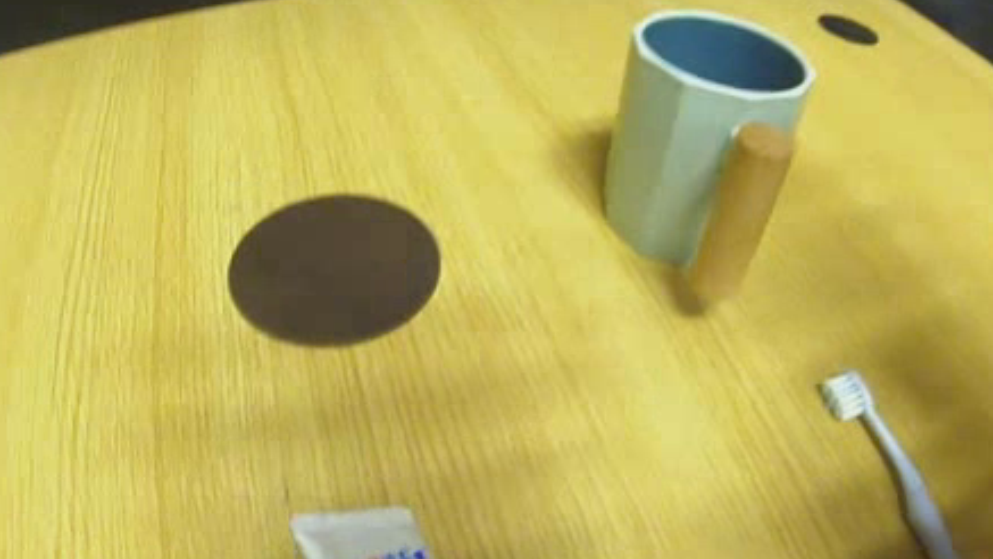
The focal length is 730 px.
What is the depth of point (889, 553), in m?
0.199
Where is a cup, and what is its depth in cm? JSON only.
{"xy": [714, 53], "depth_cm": 27.1}
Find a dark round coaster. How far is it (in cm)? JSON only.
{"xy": [330, 273], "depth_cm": 29.2}
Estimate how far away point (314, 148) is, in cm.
35.1
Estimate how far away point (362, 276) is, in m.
0.291
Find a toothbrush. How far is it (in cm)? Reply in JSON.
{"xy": [846, 394], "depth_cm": 23.9}
